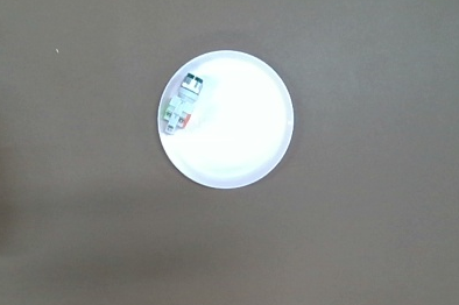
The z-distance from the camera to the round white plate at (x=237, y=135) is 62.8 cm.
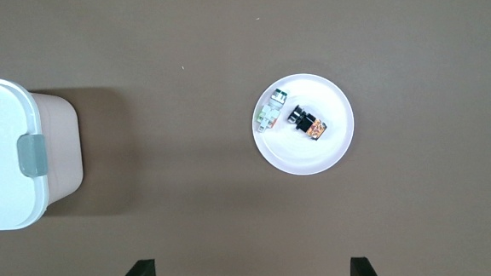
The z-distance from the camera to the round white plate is 62.3 cm.
